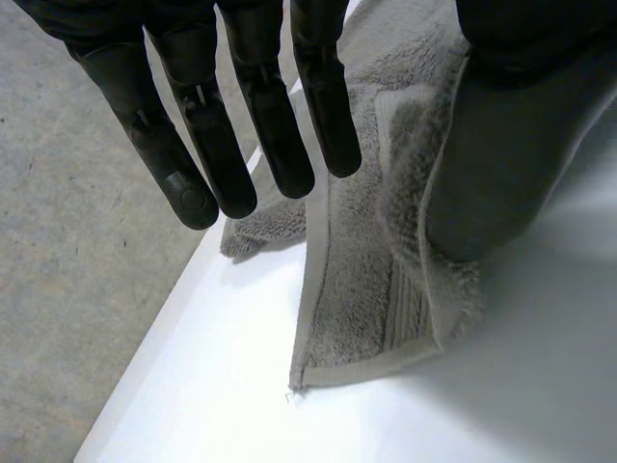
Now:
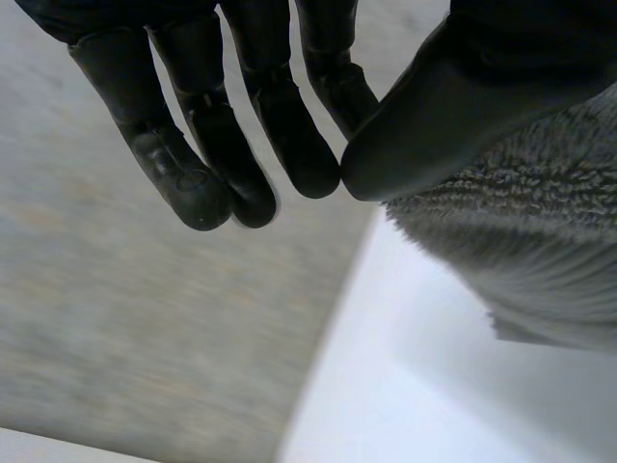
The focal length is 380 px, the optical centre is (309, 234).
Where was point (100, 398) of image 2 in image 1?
out of view
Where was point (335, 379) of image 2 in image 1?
[129, 374]
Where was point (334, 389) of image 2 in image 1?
[125, 384]
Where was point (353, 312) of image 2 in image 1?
[164, 309]
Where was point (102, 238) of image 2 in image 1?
out of view
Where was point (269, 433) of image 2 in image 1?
[58, 431]
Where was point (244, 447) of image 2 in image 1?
[24, 446]
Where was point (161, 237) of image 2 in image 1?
out of view
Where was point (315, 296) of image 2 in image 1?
[130, 291]
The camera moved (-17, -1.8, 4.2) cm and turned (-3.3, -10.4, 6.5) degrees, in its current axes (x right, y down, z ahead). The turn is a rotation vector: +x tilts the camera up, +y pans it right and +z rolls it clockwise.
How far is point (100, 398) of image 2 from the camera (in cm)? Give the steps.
In image 1: out of view, so can't triangulate
Depth by eye ≈ 51.8 cm
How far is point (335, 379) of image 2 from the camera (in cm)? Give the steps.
In image 1: (129, 374)
Lens distortion: small
Without the rotation = (129, 374) rotated by (3.3, 10.4, -6.5) degrees = (224, 356)
Disparity in x = 224 − 335 = -111 px
Pixels from centre = 224 − 309 = -85 px
Depth = (focal length × move right − pixels from centre × move ahead) ÷ disparity = (380 × (-17) − (-85) × 4.2) ÷ (-111) = (-6460 − (-357)) ÷ (-111) = -6103 ÷ (-111) = 55.0 cm
